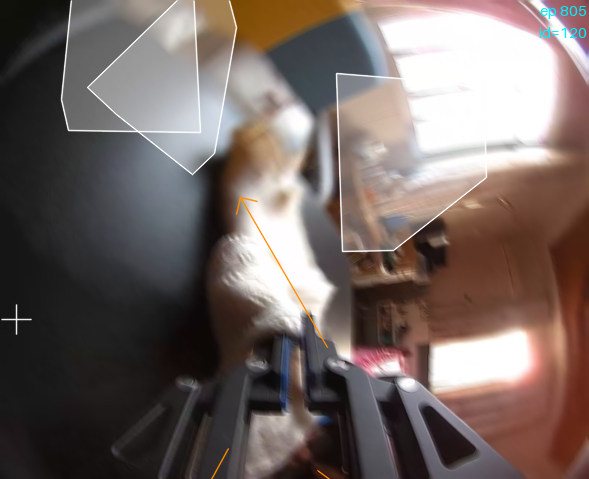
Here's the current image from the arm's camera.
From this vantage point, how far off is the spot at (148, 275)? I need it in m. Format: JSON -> {"estimate_m": 0.19}
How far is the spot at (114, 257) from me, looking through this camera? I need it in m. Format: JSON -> {"estimate_m": 0.16}
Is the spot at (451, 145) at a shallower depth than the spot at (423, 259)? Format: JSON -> {"estimate": true}
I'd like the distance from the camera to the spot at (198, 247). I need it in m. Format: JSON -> {"estimate_m": 0.25}
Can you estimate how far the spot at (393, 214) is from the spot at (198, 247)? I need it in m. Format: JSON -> {"estimate_m": 1.68}
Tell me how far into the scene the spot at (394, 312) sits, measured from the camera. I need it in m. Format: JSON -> {"estimate_m": 2.39}
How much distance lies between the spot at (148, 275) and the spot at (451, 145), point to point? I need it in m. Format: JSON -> {"estimate_m": 1.86}
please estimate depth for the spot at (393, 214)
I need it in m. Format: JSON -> {"estimate_m": 1.63}
